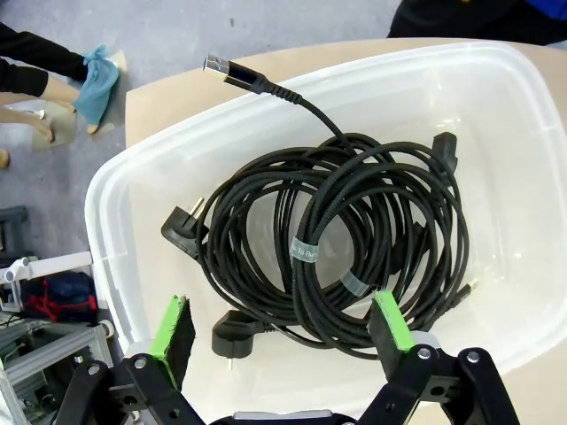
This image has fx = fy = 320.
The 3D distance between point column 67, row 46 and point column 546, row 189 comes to 212.5 cm.
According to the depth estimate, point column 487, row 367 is 8.1 cm from the camera.
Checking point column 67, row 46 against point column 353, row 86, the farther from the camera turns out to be point column 67, row 46.
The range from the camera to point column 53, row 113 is 140.4 cm.
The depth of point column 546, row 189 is 17.2 cm.
